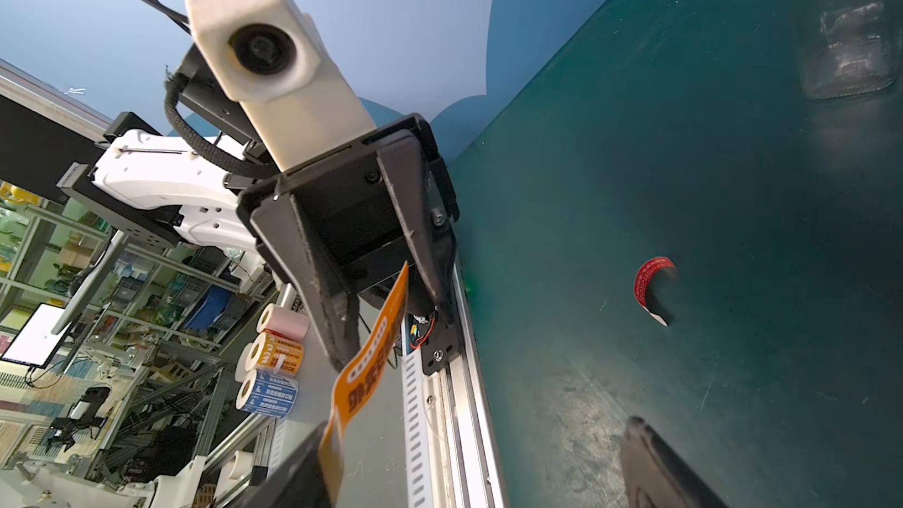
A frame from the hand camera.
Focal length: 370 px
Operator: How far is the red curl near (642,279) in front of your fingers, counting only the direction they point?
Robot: 22.8cm more.
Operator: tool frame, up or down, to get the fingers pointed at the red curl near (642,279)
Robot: Move down.
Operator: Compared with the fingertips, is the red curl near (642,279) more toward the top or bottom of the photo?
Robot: The red curl near (642,279) is nearer the top of the photo than the fingertips.
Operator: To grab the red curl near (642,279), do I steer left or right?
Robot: Pretty sure it's right.
